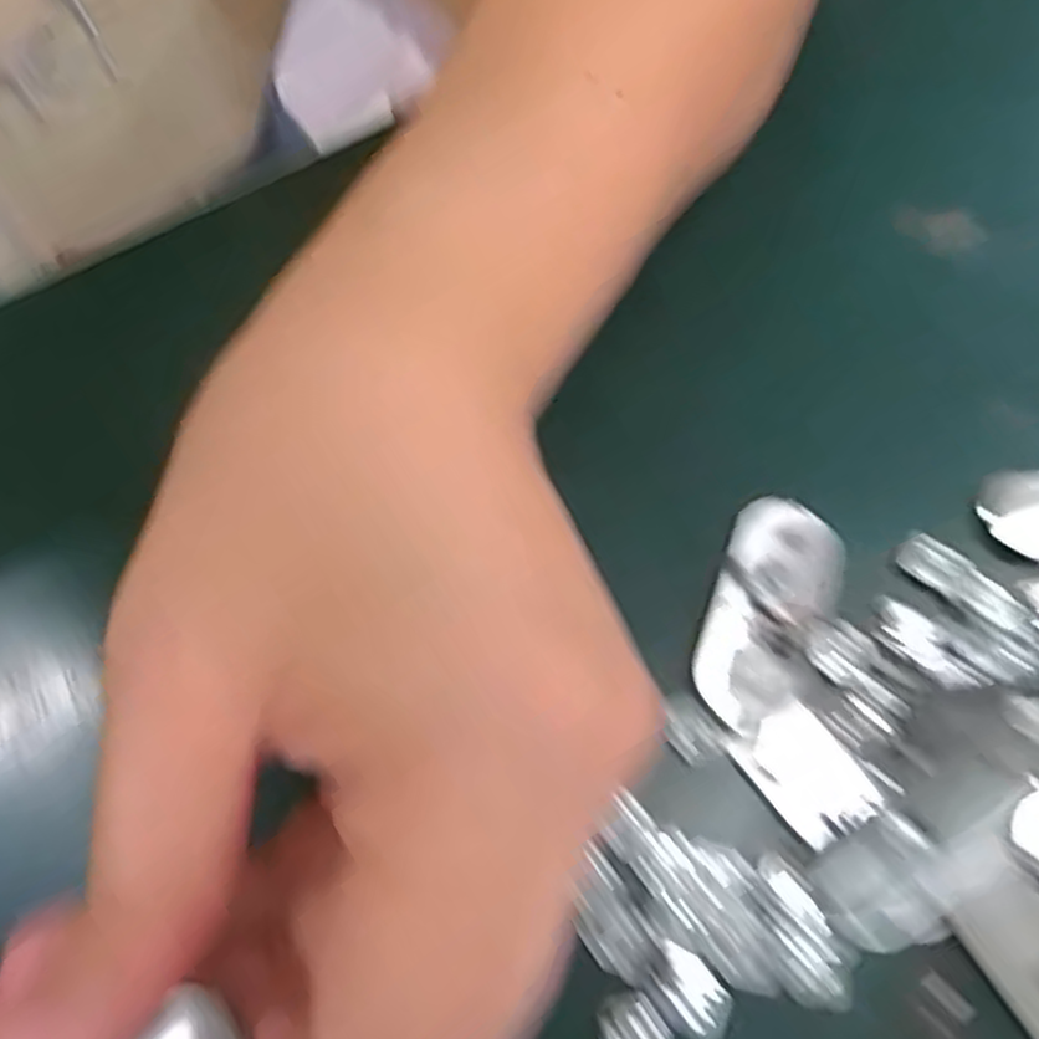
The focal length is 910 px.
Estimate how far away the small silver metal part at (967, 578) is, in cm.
18.9
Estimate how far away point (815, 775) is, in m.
0.174
